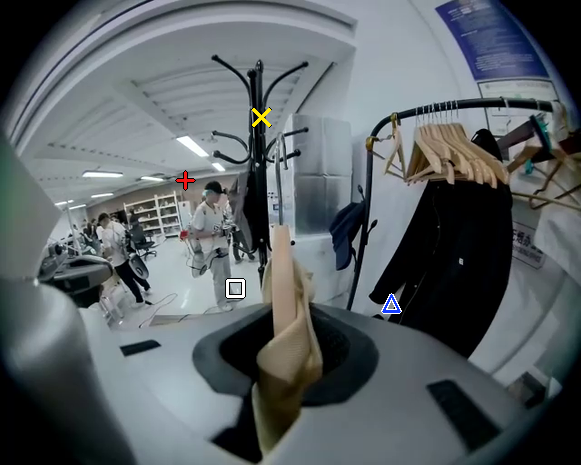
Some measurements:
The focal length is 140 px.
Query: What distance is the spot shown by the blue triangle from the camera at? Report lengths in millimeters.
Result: 618
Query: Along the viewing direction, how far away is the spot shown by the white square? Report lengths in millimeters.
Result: 2237
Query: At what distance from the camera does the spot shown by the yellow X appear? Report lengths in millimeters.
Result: 345
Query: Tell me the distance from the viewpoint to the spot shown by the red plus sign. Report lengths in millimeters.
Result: 4390
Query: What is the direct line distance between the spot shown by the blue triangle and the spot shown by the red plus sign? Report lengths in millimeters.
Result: 6484
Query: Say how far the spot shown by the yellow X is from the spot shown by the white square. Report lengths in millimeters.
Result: 2482
